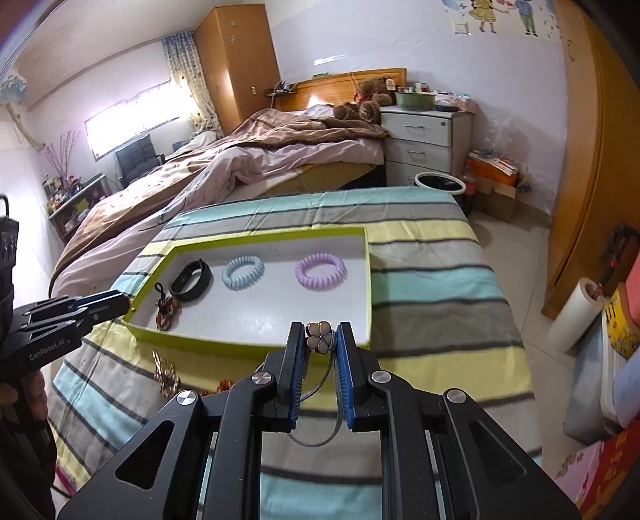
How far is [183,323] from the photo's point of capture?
0.24m

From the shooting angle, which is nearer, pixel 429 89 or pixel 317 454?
pixel 317 454

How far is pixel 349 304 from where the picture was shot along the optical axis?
231 mm

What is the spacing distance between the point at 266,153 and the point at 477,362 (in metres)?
1.04

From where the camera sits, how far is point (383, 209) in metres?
0.35

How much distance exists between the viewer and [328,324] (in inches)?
4.74

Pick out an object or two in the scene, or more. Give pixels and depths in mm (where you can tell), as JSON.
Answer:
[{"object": "purple spiral hair tie", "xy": [320, 268]}, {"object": "paper roll", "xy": [576, 316]}, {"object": "flower charm", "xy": [319, 338], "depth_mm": 115}, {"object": "blue spiral hair tie", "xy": [243, 271]}, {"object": "black band", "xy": [191, 281]}]

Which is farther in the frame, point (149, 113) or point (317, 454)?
point (149, 113)

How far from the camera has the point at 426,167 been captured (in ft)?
3.55

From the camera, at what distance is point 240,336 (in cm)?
22.2

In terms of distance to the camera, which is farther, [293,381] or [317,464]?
[317,464]

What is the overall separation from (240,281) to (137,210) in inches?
31.19

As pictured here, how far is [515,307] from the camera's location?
27.97 inches

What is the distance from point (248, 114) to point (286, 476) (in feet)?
8.53

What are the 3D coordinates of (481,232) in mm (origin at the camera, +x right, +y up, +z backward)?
(841, 188, -1061)

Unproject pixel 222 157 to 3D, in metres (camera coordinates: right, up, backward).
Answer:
(-0.342, 0.398, -0.772)

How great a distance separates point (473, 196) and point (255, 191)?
3.729 feet

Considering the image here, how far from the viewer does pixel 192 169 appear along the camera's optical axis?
1.17 metres
